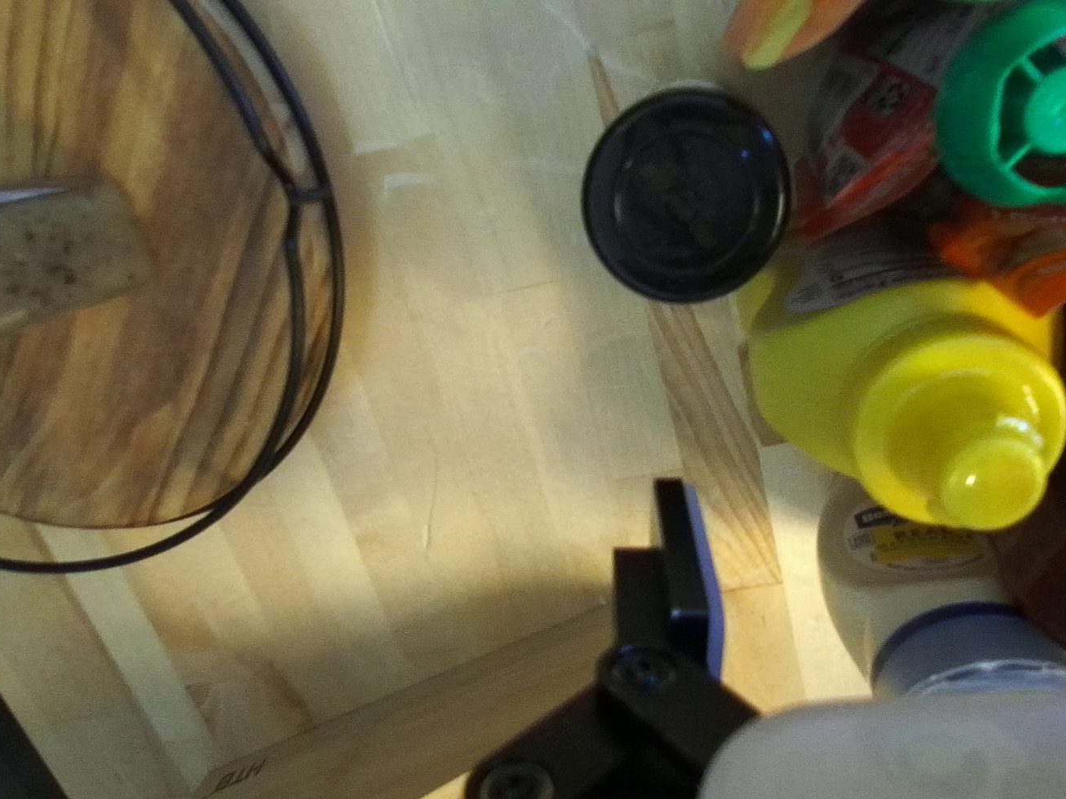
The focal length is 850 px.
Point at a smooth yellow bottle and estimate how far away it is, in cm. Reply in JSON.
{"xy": [905, 379], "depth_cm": 16.2}
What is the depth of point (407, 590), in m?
0.364
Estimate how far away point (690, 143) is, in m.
0.174
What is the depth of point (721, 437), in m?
0.317
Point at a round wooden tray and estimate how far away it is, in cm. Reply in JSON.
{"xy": [87, 424], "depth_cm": 31.6}
